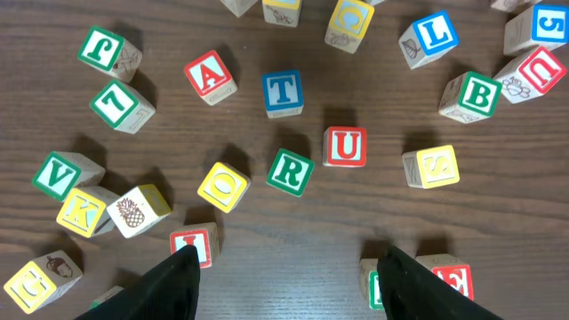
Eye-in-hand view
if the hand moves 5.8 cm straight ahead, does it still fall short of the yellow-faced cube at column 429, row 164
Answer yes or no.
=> yes
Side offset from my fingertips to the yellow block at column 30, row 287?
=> left: 19.5 cm
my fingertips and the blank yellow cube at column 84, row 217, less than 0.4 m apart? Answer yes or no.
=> yes
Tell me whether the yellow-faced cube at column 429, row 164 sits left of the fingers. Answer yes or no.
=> no
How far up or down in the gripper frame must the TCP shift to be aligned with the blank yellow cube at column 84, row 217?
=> down: 6.5 cm
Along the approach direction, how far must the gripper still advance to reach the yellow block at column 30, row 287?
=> 8.3 cm
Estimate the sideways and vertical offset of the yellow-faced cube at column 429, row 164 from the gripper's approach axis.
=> right: 11.2 cm, down: 2.9 cm
